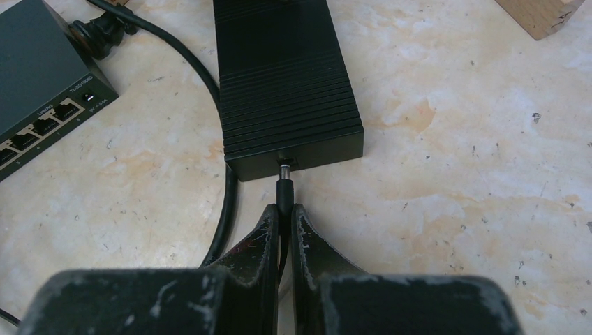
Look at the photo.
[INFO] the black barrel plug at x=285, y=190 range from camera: 144 millimetres.
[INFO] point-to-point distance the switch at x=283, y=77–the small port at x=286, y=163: 44 millimetres.
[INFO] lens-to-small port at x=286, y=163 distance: 151 millimetres.
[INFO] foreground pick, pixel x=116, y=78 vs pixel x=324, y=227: Pixel x=324, y=227.
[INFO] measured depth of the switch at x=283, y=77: 154 millimetres.
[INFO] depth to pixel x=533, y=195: 140 millimetres.
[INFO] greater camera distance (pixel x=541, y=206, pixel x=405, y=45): Pixel x=405, y=45.
